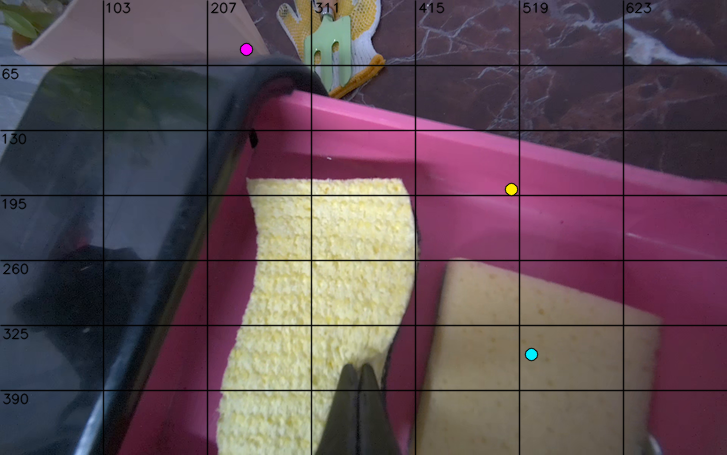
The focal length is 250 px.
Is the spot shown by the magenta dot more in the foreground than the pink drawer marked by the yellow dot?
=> nope
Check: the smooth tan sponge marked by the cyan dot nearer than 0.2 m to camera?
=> yep
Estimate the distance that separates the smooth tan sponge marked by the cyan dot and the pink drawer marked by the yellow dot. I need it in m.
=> 0.061 m
